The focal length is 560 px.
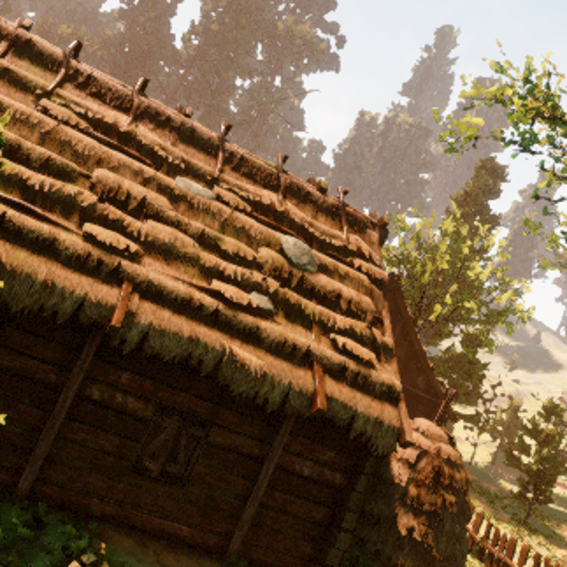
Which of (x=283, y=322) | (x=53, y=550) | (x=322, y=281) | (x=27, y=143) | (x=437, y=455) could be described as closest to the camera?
(x=53, y=550)

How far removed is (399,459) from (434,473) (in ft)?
2.63

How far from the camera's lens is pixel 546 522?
32322 mm

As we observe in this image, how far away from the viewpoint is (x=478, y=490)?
31.6 meters

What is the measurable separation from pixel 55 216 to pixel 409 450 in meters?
9.45

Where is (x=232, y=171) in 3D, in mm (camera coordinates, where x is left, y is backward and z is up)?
(1282, -13357, 2782)

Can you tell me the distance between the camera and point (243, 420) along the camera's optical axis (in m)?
10.8

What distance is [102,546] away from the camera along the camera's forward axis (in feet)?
28.0

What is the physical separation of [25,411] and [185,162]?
20.0 ft

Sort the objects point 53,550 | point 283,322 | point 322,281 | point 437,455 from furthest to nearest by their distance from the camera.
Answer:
point 437,455, point 322,281, point 283,322, point 53,550

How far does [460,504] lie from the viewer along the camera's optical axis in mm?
13539

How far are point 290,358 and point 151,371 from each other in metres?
2.64

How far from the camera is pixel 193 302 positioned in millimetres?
10164

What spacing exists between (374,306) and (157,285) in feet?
18.8

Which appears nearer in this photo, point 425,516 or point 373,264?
point 425,516

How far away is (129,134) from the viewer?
11823mm

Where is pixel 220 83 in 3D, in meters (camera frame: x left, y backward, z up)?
(8.44, -70.38, 26.30)

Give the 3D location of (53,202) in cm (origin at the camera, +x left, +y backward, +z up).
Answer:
(417, -975, 149)

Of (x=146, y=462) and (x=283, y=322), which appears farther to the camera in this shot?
(x=283, y=322)

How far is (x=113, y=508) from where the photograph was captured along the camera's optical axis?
33.2 ft

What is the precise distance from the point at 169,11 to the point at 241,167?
2524 inches

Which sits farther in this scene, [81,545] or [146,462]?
[146,462]

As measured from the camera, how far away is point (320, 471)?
11535 millimetres
